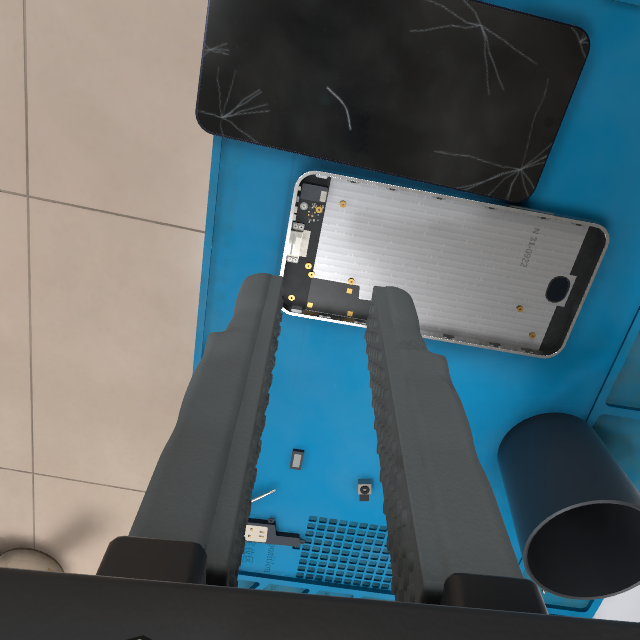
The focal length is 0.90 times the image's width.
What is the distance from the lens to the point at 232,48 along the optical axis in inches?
9.63

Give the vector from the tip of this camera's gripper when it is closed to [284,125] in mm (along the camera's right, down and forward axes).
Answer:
(-18, -83, 90)

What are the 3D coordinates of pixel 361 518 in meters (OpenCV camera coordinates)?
(0.027, 0.130, 0.378)

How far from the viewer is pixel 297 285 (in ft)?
0.993

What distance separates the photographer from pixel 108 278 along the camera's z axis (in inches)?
39.70

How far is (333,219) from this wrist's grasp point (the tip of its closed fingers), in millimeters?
127

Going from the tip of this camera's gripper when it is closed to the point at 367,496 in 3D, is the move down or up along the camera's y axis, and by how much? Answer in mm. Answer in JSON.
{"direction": "down", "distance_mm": 117}

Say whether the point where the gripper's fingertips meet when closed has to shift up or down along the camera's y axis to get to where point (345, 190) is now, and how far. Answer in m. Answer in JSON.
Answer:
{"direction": "up", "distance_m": 0.059}

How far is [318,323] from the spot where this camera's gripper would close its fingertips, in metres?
0.146

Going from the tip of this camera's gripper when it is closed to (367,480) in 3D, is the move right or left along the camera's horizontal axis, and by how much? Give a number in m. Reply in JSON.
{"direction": "right", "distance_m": 0.028}

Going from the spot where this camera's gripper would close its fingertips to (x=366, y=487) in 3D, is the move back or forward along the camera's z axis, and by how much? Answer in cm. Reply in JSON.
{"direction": "forward", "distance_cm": 19.0}

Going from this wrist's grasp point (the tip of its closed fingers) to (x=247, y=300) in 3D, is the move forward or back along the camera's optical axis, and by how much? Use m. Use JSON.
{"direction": "back", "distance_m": 0.022}

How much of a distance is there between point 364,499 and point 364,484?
1.7 centimetres

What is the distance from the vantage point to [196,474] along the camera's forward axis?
0.088 metres

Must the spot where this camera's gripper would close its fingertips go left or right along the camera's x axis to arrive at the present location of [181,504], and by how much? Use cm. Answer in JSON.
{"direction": "left", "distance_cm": 2.1}

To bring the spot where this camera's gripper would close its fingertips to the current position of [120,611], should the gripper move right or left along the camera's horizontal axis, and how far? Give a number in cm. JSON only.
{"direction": "left", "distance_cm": 2.1}

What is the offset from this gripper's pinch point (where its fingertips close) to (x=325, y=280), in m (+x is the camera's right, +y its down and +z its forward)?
(0.001, -0.017, 0.133)

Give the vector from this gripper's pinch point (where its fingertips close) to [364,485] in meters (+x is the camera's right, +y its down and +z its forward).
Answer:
(0.026, 0.107, 0.190)
